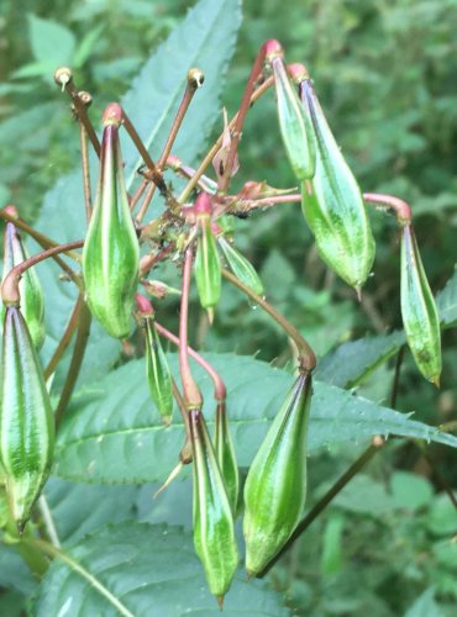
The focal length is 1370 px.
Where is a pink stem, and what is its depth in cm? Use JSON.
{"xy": [203, 363], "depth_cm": 17.1}
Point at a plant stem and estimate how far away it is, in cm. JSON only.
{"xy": [183, 339], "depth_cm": 15.5}
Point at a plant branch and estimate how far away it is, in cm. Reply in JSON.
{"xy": [173, 132], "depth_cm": 16.3}
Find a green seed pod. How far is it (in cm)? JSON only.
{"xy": [110, 240], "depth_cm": 14.5}
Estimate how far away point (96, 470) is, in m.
0.191
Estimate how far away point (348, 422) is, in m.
0.166
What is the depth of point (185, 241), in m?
0.156
